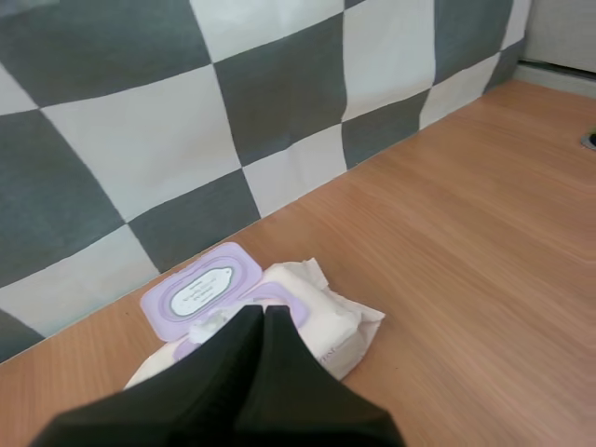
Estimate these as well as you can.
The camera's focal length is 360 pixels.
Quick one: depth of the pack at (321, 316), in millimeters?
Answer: 297 millimeters
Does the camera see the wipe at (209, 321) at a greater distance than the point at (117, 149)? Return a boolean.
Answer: false
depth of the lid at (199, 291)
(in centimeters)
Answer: 34.2 centimeters
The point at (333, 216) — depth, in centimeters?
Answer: 48.5 centimeters
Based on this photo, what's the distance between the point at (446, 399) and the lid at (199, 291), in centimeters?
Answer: 23.8 centimeters
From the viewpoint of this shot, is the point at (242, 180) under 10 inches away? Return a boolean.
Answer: false
